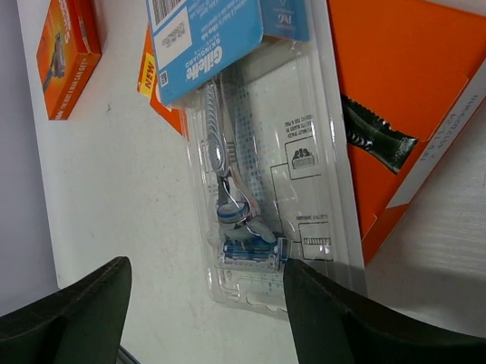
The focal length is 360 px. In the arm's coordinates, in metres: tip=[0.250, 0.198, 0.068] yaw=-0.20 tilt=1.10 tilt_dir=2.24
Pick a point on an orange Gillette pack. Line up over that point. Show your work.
Orange Gillette pack: at (69, 48)
Going straight down, the gripper lands at: (254, 246)
Gap right in the picture ≈ -0.309 m
Gap up in the picture ≈ 0.133 m
Picture right, in the arm's axes = (cos(yaw), sin(yaw)) = (cos(-0.20), sin(-0.20)) = (0.980, -0.199)
Picture up, in the arm's axes = (-sin(yaw), cos(yaw)) = (0.199, 0.980)
Move = gap right * picture right + gap up * picture up = -0.309 * (0.980, -0.199) + 0.133 * (0.199, 0.980) = (-0.276, 0.192) m
Goal = tip + move = (0.250, 0.198) + (-0.276, 0.192) = (-0.026, 0.390) m
Distance to move = sqrt((-0.276)^2 + 0.192^2) = 0.336 m
Already lined up (within 0.02 m)? 0.336 >= 0.02, so no
